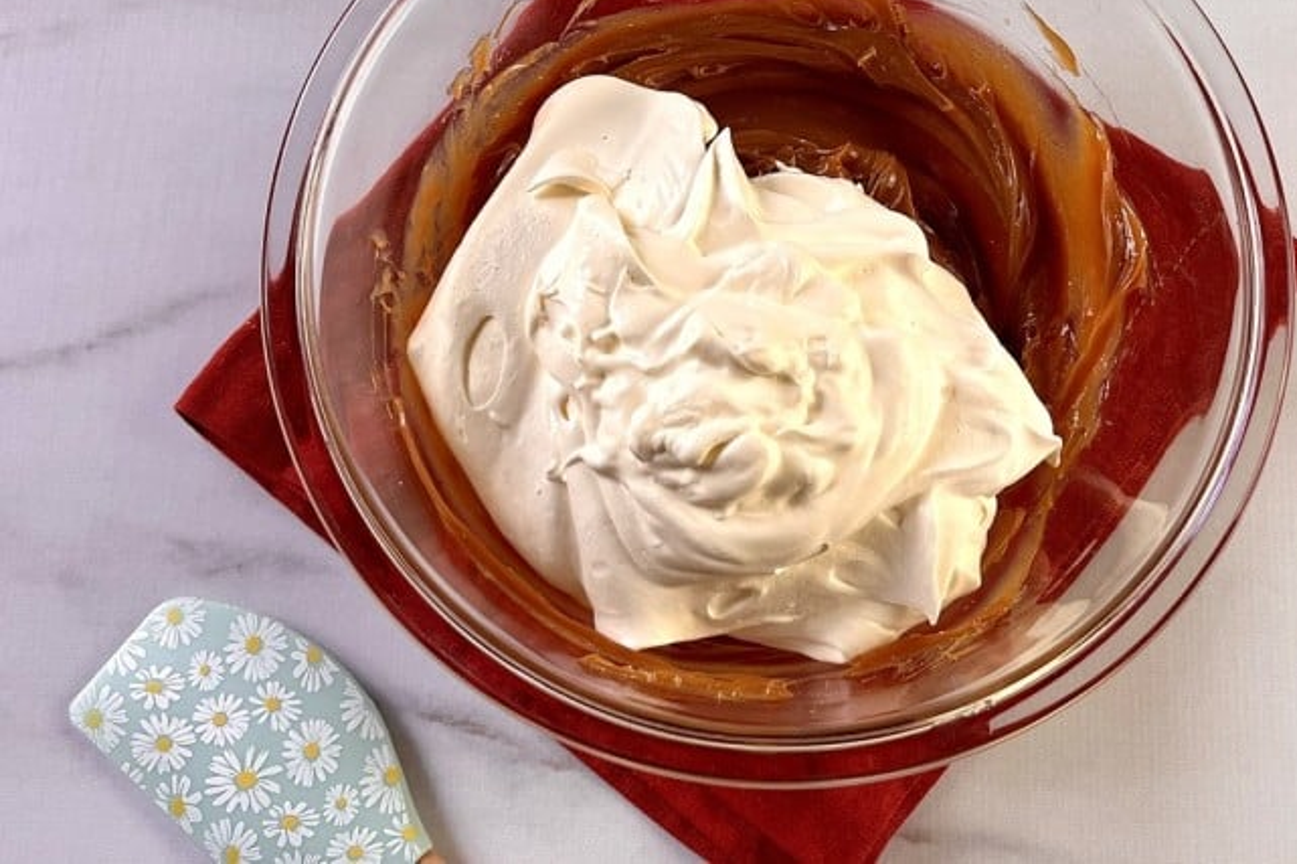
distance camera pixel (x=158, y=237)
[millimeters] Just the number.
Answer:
623
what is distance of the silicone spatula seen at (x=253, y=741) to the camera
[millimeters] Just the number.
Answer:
607
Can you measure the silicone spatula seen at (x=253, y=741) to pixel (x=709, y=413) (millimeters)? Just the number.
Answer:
201
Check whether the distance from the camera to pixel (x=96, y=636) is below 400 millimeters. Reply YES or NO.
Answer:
NO
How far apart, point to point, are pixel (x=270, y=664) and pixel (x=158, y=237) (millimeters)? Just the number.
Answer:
128
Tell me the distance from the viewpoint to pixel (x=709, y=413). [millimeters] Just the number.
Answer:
490
